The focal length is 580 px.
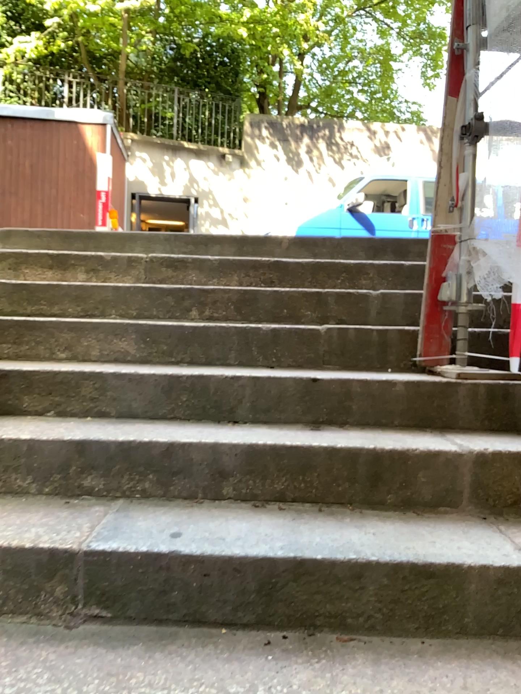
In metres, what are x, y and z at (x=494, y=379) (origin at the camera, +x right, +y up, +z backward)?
(0.79, -0.12, -1.98)

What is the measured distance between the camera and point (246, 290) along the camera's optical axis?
2.65m

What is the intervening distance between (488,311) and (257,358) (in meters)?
0.90

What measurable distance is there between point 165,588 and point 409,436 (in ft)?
2.83

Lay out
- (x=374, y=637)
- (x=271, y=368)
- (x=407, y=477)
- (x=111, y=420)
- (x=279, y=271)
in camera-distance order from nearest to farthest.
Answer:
(x=374, y=637)
(x=407, y=477)
(x=111, y=420)
(x=271, y=368)
(x=279, y=271)

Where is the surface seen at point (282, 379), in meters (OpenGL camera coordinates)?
(0.07, -0.12, -2.00)

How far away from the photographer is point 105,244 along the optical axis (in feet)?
9.52

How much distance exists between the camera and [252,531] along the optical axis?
1430mm

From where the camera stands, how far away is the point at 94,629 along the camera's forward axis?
128cm

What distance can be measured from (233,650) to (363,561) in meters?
0.34

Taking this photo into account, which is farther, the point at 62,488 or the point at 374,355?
the point at 374,355

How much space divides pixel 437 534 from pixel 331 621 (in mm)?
347

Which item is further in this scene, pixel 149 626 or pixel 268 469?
pixel 268 469

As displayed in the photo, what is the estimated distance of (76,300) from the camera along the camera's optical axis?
2.58m

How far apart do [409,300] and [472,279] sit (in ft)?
1.86

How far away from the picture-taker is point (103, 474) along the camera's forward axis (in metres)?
1.65

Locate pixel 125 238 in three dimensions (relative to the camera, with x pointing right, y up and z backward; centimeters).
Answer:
(-69, 54, -295)

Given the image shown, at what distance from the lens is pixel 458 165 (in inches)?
82.8

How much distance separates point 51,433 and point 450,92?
1.80m

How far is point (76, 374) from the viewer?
6.53 ft

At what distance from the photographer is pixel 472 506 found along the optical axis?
5.39 ft

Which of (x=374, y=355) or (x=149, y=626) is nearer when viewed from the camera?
(x=149, y=626)

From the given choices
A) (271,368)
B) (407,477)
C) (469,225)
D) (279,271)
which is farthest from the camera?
(279,271)
